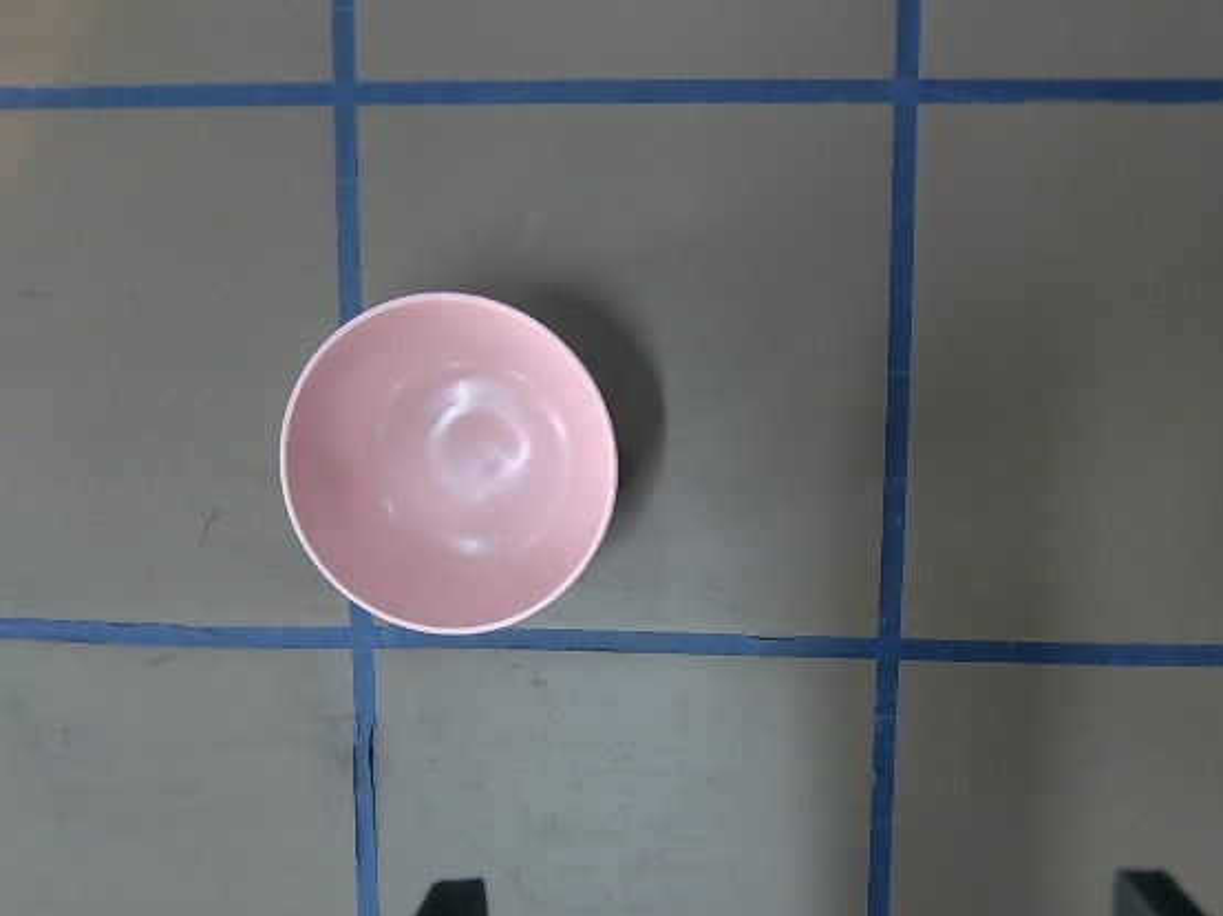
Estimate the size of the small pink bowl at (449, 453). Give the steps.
Actual span ~ 13.4 cm
Edge pixels: (449, 294), (449, 632)
Span in the image = 632 - 294 = 338 px
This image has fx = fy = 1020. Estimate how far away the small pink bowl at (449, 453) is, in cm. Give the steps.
Depth = focal length * actual span / span in the image = 1020 * 13.4 / 338 = 40.4 cm
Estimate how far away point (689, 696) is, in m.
0.466
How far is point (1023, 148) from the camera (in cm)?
42.8
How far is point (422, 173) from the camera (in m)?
0.444
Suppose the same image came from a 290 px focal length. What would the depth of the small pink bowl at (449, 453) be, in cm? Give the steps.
Depth = focal length * actual span / span in the image = 290 * 13.4 / 338 = 11.5 cm
